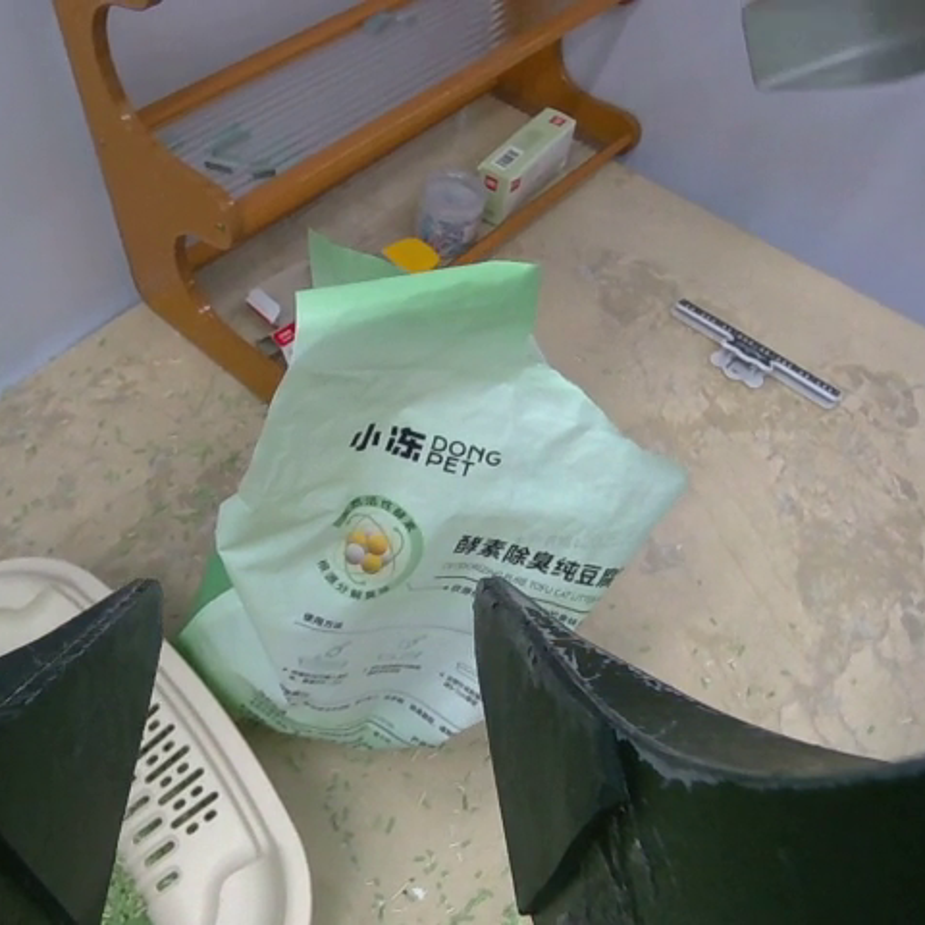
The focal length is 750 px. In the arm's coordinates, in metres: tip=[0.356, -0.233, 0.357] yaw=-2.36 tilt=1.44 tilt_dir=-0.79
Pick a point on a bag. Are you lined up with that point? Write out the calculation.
Bag: at (428, 461)
Where the gripper would land if it went straight down: (345, 851)
Gap right in the picture ≈ 0.038 m
Gap up in the picture ≈ 0.119 m
Picture right, in the arm's axes = (cos(yaw), sin(yaw)) = (cos(-2.36), sin(-2.36)) = (-0.710, -0.704)
Picture up, in the arm's axes = (-sin(yaw), cos(yaw)) = (0.704, -0.710)
Move = gap right × picture right + gap up × picture up = 0.038 × (-0.710, -0.704) + 0.119 × (0.704, -0.710) = (0.057, -0.111) m
Goal = tip + move = (0.356, -0.233) + (0.057, -0.111) = (0.413, -0.344) m
Distance to move = √(0.057² + (-0.111)²) = 0.125 m
Lined up (within 0.02 m)? 0.125 ≥ 0.02, so no
